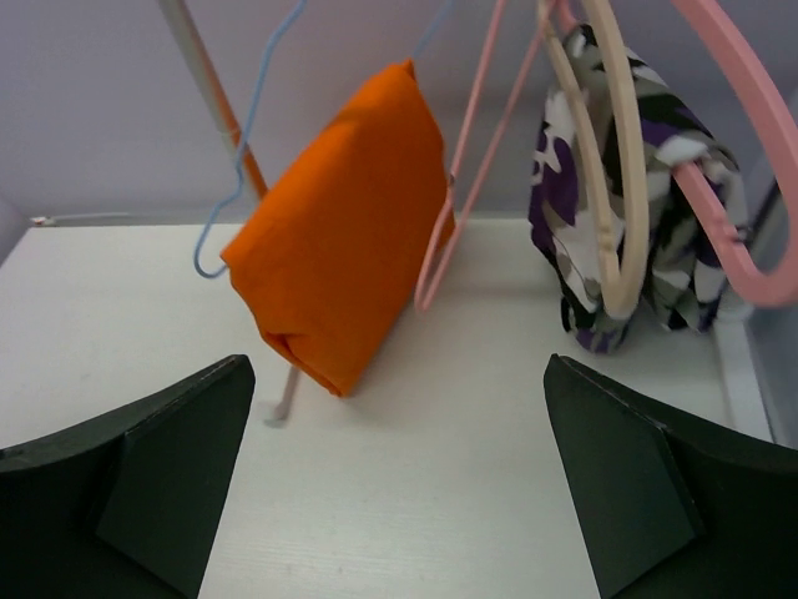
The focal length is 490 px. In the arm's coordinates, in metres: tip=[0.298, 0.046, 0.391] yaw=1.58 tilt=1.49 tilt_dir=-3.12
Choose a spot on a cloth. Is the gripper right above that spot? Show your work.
Cloth: at (326, 258)
Where the gripper would land: (461, 564)
Gap right in the picture ~ -0.098 m
Gap up in the picture ~ 0.228 m
Picture right, in the arm's axes = (cos(yaw), sin(yaw)) = (cos(1.58), sin(1.58)) = (-0.009, 1.000)
Picture up, in the arm's axes = (-sin(yaw), cos(yaw)) = (-1.000, -0.009)
Move = gap right * picture right + gap up * picture up = -0.098 * (-0.009, 1.000) + 0.228 * (-1.000, -0.009) = (-0.227, -0.100) m
Goal = tip + move = (0.298, 0.046) + (-0.227, -0.100) = (0.071, -0.054) m
Distance to move = sqrt((-0.227)**2 + (-0.100)**2) = 0.248 m
Lined up (within 0.02 m)? 0.248 >= 0.02, so no
